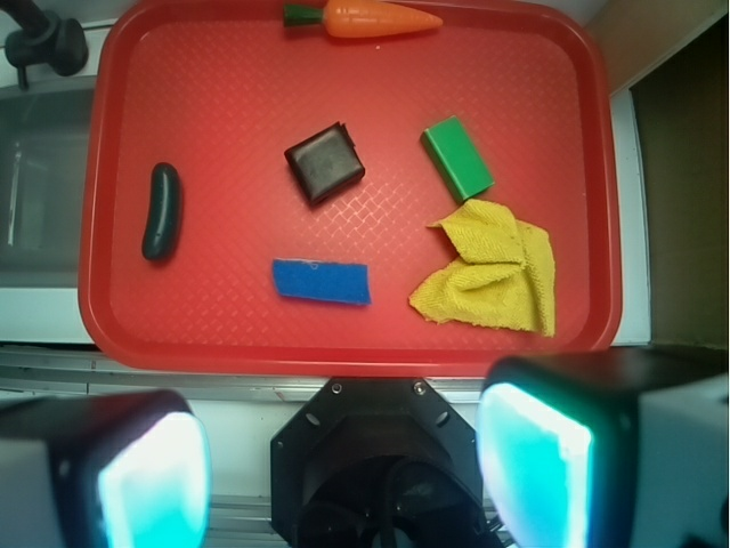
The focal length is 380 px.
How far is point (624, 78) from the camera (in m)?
0.284
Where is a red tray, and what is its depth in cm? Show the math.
Pixel: (229, 331)
Opposite edges: (86, 188), (615, 188)
Apparent size = 615 - 86 = 529 px
Real size ≈ 41.7 cm
Depth = focal length × real size / apparent size = 380 × 41.7 / 529 = 30.0 cm
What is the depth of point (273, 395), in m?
0.287
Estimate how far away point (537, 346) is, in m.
0.289
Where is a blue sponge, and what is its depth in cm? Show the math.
Pixel: (321, 282)
Opposite edges: (273, 279), (368, 285)
Apparent size = √((368 - 273)² + (285 - 279)²) = 95 px
Real size ≈ 7.1 cm
Depth = focal length × real size / apparent size = 380 × 7.1 / 95 = 28.4 cm
